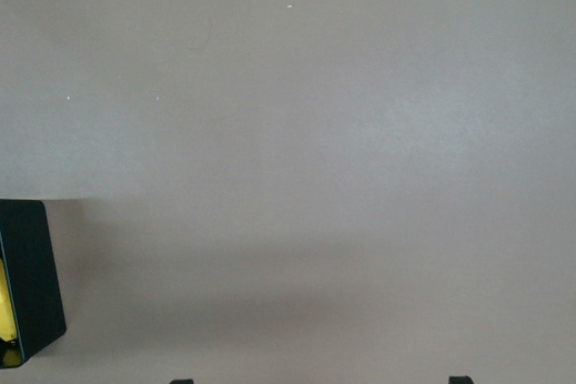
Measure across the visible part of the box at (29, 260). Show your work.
Actual size ≈ 22.9 cm
Opposite edges: (29, 200), (29, 359)
Apparent size = 359 - 200 = 159 px
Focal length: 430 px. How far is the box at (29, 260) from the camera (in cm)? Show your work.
Depth = focal length · actual size / apparent size = 430 · 22.9 / 159 = 61.9 cm
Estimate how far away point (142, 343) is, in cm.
70.0
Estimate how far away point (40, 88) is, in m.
0.65
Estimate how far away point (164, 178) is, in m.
0.66
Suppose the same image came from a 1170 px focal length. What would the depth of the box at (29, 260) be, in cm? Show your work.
Depth = focal length · actual size / apparent size = 1170 · 22.9 / 159 = 168.5 cm
